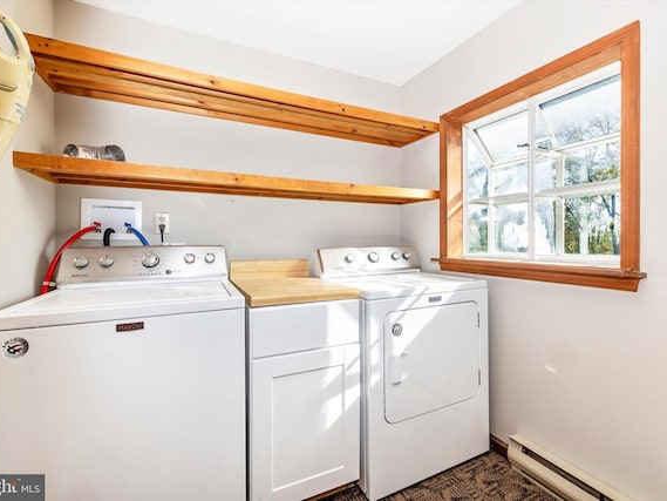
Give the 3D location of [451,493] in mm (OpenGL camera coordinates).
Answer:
(566, -1159, -1503)

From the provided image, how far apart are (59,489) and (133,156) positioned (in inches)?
61.2

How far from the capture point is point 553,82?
1.55m

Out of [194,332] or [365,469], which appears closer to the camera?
[194,332]

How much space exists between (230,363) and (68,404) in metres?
0.50

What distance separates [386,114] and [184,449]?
1.96m

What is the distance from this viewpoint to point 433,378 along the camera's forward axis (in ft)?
5.23

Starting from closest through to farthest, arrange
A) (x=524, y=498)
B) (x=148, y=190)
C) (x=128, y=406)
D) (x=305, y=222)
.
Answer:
(x=128, y=406), (x=524, y=498), (x=148, y=190), (x=305, y=222)

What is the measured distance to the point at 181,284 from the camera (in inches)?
65.1

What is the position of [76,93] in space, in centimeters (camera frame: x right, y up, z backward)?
(-136, 83, -170)

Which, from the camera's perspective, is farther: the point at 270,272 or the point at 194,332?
the point at 270,272

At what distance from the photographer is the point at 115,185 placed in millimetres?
1768

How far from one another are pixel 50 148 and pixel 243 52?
1.24m

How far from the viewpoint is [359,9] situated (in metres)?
1.74

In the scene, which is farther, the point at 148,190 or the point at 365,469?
the point at 148,190

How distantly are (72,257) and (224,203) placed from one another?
32.2 inches

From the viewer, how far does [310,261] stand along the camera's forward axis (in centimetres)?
227

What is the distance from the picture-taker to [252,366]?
1278mm

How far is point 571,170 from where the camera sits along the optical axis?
5.37 feet

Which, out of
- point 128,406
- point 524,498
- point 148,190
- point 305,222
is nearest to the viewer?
point 128,406

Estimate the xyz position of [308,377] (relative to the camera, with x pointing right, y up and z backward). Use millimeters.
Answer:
(-105, -547, -1370)

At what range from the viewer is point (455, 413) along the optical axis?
65.6 inches

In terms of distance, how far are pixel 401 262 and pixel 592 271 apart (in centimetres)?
113
